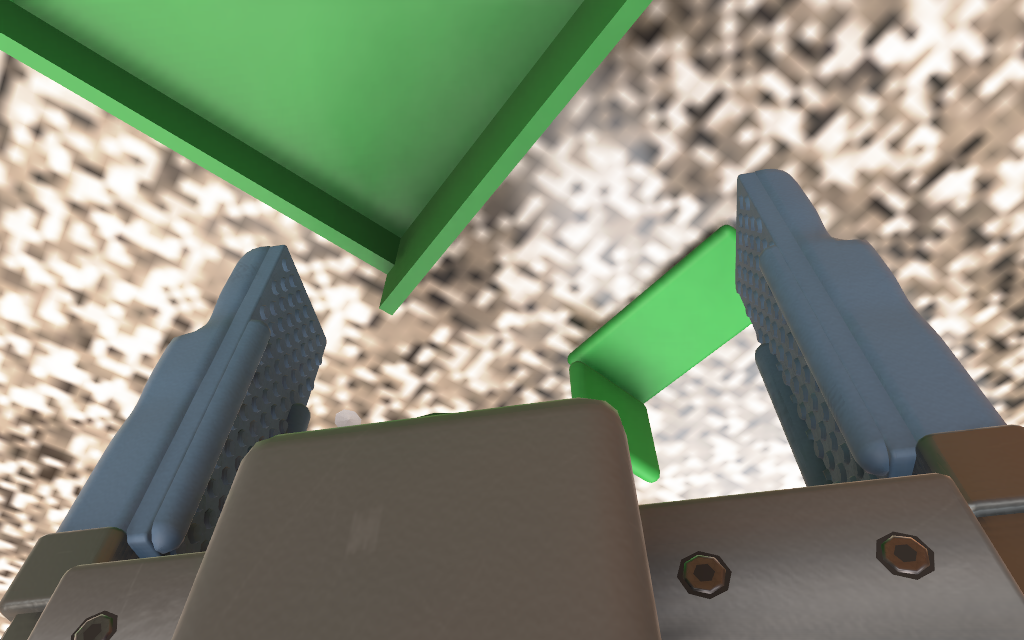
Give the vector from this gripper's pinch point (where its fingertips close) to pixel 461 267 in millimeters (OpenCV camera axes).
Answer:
(-16, -4, 65)

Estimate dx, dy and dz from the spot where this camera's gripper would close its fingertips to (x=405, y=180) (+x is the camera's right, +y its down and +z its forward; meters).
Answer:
(-0.030, -0.026, 0.041)

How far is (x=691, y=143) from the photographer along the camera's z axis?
19.8 centimetres

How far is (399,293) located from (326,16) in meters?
0.07

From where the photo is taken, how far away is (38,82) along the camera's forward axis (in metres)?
0.19

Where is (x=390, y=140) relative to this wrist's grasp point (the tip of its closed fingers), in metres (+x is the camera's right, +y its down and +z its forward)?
(-0.033, -0.036, 0.034)

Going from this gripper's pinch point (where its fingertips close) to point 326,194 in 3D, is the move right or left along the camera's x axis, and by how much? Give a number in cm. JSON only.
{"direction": "left", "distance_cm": 5.3}

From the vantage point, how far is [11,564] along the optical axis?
319mm

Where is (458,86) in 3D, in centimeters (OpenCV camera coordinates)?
(-1.4, -6.0, 18.3)

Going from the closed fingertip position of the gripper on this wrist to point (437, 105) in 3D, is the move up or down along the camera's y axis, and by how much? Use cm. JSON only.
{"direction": "up", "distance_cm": 4.3}

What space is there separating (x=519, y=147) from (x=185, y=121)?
88 millimetres

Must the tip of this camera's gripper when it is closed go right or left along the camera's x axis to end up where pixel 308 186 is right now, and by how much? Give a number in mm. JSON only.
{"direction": "left", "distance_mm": 57}

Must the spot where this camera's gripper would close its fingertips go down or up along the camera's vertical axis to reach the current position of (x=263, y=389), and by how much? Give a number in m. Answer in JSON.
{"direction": "down", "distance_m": 0.025}

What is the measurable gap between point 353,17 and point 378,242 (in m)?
0.06

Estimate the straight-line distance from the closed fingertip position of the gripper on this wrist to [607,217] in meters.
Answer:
0.06

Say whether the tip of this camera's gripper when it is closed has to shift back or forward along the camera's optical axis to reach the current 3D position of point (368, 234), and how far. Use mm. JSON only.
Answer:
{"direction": "forward", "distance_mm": 43}

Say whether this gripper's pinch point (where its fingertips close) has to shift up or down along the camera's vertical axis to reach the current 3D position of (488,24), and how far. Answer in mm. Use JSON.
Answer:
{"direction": "up", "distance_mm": 59}

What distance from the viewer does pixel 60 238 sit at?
0.22 meters

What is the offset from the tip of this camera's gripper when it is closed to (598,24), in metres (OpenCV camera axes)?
(0.017, -0.050, -0.008)

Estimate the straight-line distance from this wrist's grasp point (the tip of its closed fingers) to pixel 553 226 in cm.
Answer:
5.9
